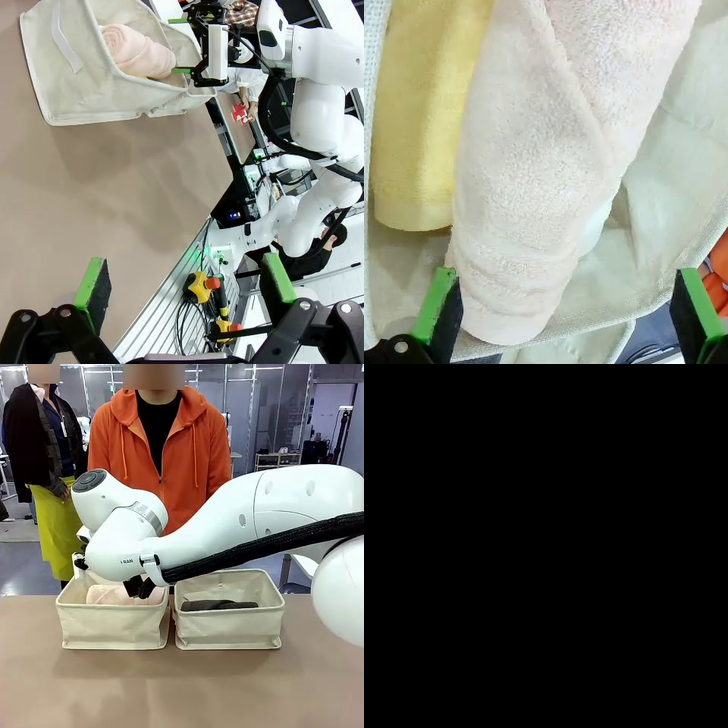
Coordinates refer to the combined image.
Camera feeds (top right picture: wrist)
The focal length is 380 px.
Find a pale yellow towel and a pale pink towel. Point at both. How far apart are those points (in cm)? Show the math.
Pale yellow towel: at (426, 85), depth ≈ 16.1 cm
Pale pink towel: at (562, 126), depth ≈ 12.9 cm
Offset across the image ≈ 6.9 cm
Depth offset = 16.1 − 12.9 = 3.2 cm
Total distance = √(offset across the image² + depth offset²) = √(6.9² + 3.2²) = 7.6 cm
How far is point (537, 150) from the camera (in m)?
0.14
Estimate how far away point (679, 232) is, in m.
0.27
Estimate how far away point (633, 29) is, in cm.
11.0
